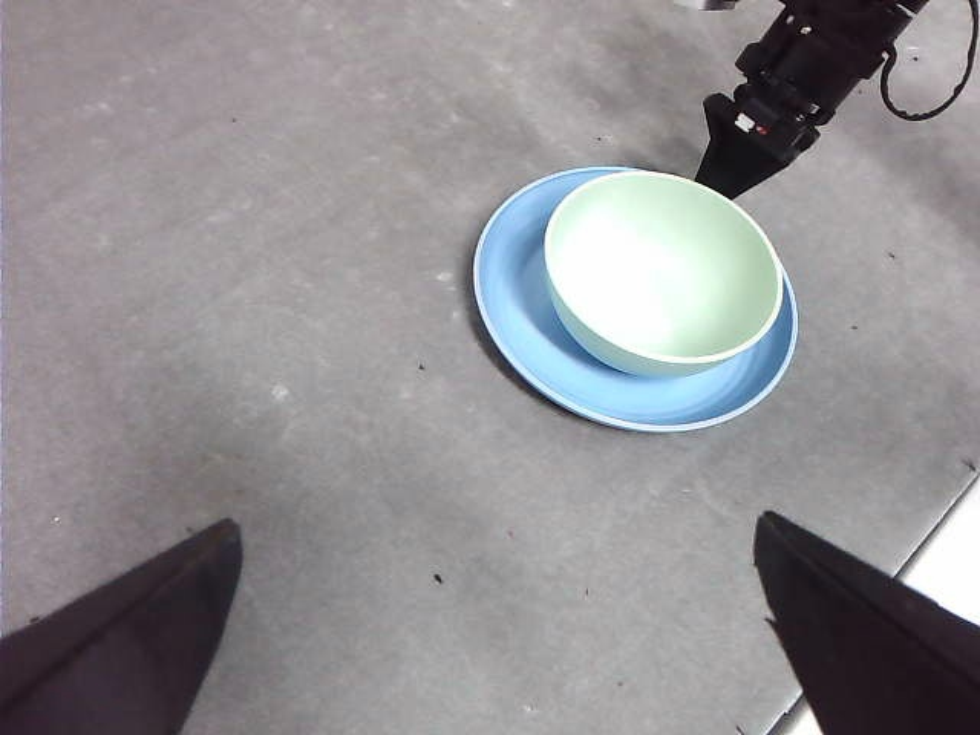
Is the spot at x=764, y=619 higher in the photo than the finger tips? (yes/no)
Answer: No.
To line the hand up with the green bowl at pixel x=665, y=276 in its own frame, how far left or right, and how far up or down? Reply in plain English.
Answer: In the gripper's frame, pointing the fingers straight at the green bowl at pixel x=665, y=276 calls for a shift of 10.6 centimetres right and 3.2 centimetres down.
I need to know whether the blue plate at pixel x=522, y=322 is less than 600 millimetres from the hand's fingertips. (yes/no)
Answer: Yes
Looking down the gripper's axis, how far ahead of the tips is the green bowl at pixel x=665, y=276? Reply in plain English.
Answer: The approach depth from the fingertips to the green bowl at pixel x=665, y=276 is about 34.2 centimetres.
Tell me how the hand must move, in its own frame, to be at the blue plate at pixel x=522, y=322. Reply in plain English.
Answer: The TCP reaches the blue plate at pixel x=522, y=322 after a tool-frame translation of 1.2 centimetres right, 5.2 centimetres down and 30.6 centimetres forward.
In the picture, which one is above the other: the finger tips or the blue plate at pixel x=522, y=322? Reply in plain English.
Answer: In the picture, the blue plate at pixel x=522, y=322 is above the finger tips.
